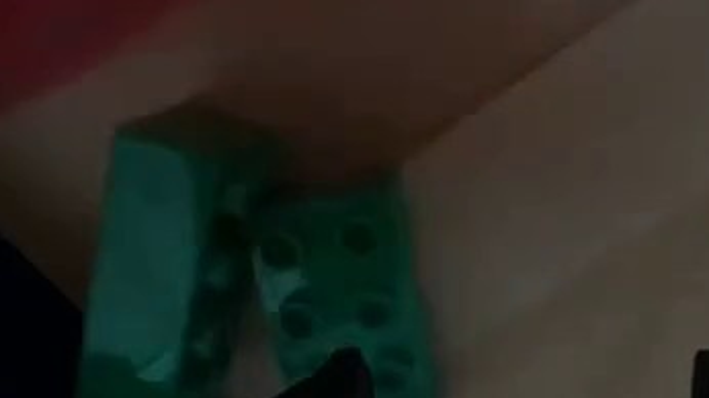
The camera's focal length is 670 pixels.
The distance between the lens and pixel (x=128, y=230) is six inches.
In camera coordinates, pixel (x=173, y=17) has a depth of six inches.
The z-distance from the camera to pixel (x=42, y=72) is seven inches.
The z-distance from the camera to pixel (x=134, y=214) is six inches.
